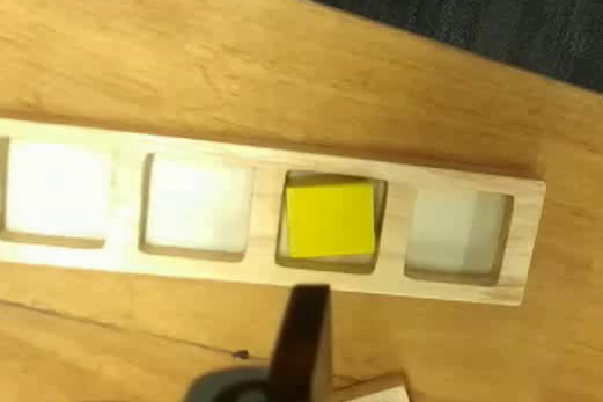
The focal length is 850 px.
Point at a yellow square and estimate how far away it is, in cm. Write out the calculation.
Position in the image: (329, 209)
Opposite edges: (286, 222), (373, 216)
Size in pixels = sqrt((373 - 286)^2 + (222 - 216)^2) = 87 px
Real size ≈ 3.3 cm
Distance = focal length * real size / size in pixels = 850 * 3.3 / 87 = 32.2 cm
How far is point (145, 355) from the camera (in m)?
0.34
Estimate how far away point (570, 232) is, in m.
0.35
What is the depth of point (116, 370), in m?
0.34
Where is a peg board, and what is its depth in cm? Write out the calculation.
Position in the image: (87, 195)
Opposite edges: (238, 281), (254, 146)
Size in pixels = sqrt((254 - 238)^2 + (281 - 146)^2) = 136 px
Real size ≈ 5.3 cm
Distance = focal length * real size / size in pixels = 850 * 5.3 / 136 = 33.1 cm
